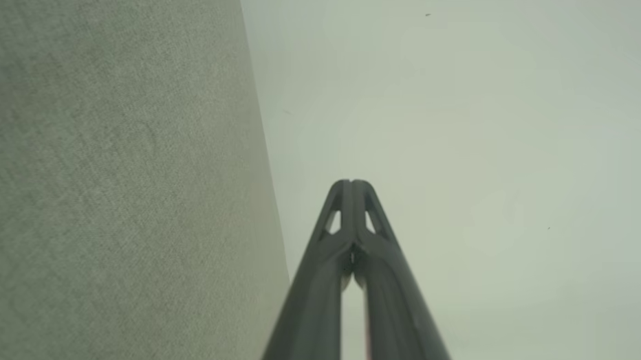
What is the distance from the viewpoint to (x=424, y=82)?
23.33 inches

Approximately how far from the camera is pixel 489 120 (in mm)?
611

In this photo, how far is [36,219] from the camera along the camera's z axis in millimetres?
139

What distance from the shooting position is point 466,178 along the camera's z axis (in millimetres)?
656

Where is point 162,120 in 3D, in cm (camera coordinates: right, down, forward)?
(-10.1, -3.9, 22.0)

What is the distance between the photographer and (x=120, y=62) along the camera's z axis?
0.180m

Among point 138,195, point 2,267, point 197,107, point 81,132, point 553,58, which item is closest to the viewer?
point 2,267

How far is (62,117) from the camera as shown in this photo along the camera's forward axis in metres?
0.149

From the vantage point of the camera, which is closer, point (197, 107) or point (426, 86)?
point (197, 107)

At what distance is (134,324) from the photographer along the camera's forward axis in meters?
0.200

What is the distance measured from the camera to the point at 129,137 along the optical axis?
0.621 feet

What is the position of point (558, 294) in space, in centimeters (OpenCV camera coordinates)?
(58.0, 28.0, 77.0)

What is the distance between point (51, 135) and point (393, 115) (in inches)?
22.00

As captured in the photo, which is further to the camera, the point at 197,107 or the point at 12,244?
the point at 197,107

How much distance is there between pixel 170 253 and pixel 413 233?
59.1cm

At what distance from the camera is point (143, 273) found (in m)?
0.205

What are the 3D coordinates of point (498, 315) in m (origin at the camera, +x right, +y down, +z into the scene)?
(0.456, 0.347, 0.819)

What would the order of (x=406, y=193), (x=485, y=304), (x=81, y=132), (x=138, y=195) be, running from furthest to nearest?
(x=485, y=304)
(x=406, y=193)
(x=138, y=195)
(x=81, y=132)

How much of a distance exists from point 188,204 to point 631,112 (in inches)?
28.02

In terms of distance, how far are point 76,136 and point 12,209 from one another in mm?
42

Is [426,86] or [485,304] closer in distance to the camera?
[426,86]

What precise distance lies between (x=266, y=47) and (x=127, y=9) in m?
0.416

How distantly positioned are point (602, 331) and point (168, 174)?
1124mm
